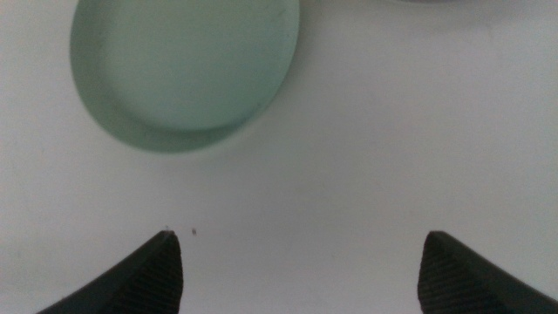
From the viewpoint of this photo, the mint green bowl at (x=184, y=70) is 31.6 centimetres away.
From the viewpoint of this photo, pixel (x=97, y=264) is 31.4 centimetres away.
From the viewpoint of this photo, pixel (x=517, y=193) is 24.6 centimetres away.
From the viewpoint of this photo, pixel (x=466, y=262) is 9.4 centimetres away.
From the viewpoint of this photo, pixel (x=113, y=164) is 32.0 centimetres away.
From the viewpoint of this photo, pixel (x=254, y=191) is 29.1 centimetres away.
